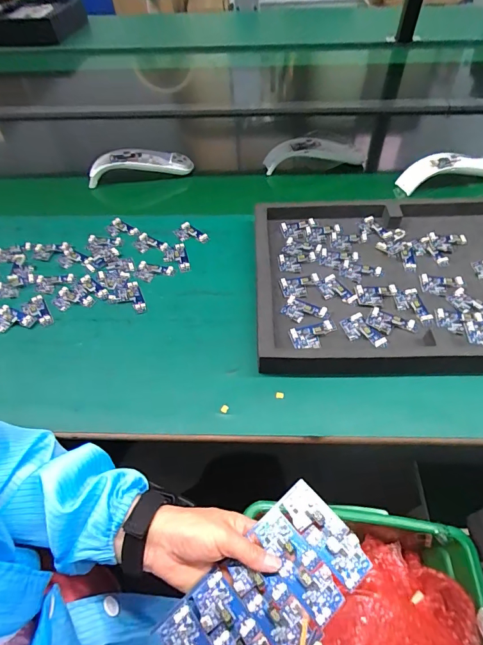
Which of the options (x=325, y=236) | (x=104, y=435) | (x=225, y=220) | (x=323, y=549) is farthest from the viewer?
(x=225, y=220)

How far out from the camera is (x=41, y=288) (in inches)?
21.77

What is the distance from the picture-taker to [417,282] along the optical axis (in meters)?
0.517

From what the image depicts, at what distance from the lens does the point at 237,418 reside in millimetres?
425

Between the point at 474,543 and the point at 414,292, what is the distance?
0.336 meters

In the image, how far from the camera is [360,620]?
0.412 meters

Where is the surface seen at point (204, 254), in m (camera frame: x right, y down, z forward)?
(-0.059, -0.109, 0.601)

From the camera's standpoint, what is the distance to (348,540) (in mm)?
357

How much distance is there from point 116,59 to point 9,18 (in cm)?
43.4

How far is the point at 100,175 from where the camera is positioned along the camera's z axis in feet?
2.392

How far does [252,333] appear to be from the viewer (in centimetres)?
49.3

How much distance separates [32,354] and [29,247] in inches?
8.48

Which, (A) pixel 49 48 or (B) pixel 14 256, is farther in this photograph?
(A) pixel 49 48

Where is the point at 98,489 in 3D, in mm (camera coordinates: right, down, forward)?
(-135, 158, 356)

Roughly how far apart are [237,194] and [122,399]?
0.496m

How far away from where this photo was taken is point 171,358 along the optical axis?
1.591ft

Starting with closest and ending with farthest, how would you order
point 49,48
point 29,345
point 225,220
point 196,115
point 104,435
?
point 104,435 → point 29,345 → point 225,220 → point 196,115 → point 49,48

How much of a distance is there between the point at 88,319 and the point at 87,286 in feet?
0.191

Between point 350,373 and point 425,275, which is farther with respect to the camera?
point 425,275

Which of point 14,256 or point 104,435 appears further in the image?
point 14,256

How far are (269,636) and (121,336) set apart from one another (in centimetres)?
36.0

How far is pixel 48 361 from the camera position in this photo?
48.2 centimetres

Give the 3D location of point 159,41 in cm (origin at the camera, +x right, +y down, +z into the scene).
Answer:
(-25.5, -87.6, 117.5)
